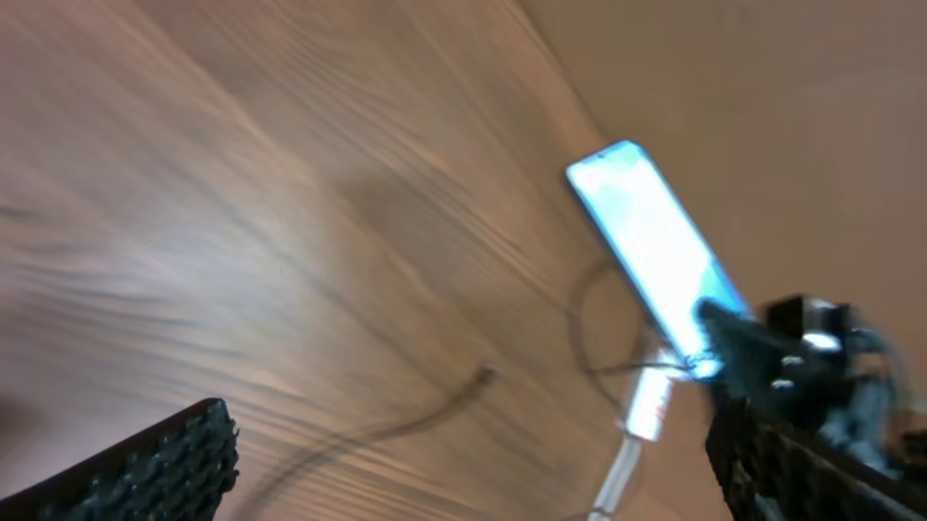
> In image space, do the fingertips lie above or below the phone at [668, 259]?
below
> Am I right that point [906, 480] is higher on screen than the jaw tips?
no
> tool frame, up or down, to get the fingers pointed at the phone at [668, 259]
down
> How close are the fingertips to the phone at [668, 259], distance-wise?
0.247 metres
